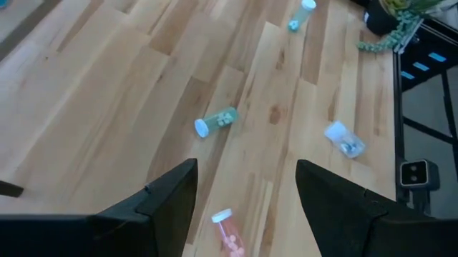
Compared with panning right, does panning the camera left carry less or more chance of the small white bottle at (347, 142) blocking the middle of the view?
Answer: less
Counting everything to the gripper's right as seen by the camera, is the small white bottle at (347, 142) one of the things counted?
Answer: yes
